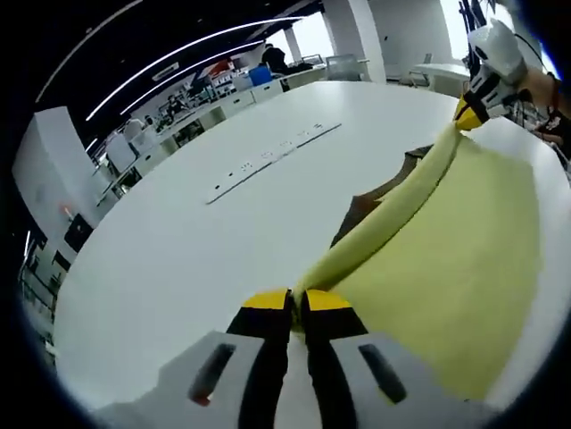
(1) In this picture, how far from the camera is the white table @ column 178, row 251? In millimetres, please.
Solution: 218 mm
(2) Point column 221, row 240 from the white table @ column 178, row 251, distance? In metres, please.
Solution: 0.076 m
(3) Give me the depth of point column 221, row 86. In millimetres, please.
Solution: 4428 mm
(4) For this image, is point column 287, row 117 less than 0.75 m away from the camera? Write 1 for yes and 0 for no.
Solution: 1
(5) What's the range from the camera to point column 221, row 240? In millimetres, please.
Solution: 208 mm
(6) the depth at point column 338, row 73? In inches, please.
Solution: 82.5 in
